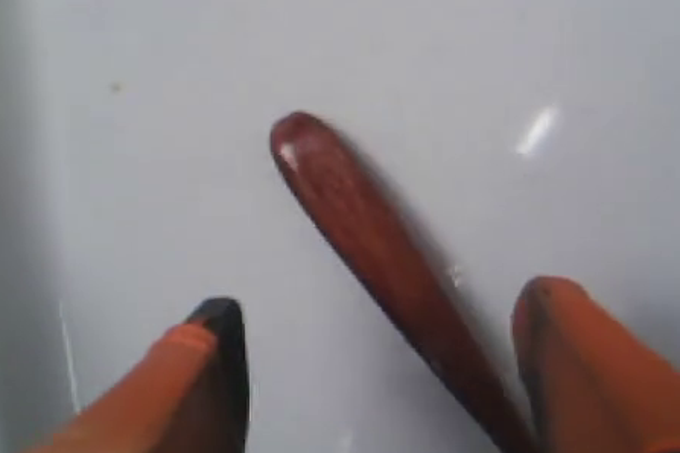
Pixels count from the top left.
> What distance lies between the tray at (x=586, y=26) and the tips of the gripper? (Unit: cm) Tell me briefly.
Distance from the fingertips to the tray at (x=586, y=26): 7.6 centimetres.
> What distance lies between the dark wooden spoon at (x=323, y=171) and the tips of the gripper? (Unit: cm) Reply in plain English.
Distance from the fingertips to the dark wooden spoon at (x=323, y=171): 4.3 centimetres.
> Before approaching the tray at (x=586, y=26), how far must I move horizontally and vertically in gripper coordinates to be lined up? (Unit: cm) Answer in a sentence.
It's 4.0 centimetres right and 4.4 centimetres up.
